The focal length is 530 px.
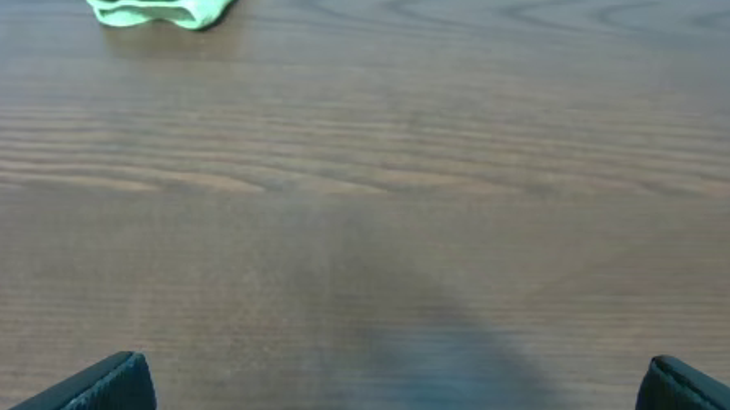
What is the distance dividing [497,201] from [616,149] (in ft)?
0.358

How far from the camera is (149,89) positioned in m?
0.391

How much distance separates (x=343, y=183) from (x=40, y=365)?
17.8 centimetres

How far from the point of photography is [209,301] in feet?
0.878

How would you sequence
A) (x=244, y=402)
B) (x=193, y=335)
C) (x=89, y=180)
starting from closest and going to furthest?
(x=244, y=402) < (x=193, y=335) < (x=89, y=180)

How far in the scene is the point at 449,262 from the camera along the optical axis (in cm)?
28.8

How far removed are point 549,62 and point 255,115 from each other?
0.812 feet

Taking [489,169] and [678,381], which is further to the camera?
[489,169]

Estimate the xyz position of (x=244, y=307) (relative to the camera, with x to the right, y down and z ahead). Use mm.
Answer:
(-59, 51, 265)

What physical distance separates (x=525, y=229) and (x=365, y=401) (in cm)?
13.9

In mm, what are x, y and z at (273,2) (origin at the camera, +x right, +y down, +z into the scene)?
(-85, -189, 494)

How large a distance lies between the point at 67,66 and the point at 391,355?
0.336 meters

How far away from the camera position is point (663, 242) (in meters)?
0.303

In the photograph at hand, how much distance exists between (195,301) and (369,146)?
5.94 inches

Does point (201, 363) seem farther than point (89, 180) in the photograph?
No

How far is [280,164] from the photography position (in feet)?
1.111

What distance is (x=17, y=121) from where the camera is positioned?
1.181 ft

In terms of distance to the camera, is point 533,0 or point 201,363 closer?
point 201,363

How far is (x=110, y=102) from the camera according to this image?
378mm

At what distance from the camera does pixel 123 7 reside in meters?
0.442

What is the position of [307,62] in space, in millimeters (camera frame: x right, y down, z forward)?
(-45, -113, 424)

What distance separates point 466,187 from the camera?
33.0 cm

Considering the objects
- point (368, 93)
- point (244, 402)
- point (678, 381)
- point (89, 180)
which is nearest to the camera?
point (678, 381)
